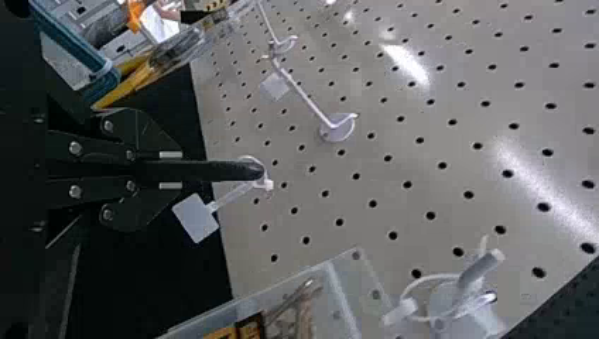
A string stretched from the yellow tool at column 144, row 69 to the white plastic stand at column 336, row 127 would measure 23.0 cm.
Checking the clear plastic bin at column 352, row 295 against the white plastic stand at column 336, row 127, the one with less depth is the clear plastic bin.
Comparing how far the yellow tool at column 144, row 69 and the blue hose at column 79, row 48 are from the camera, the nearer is the blue hose.
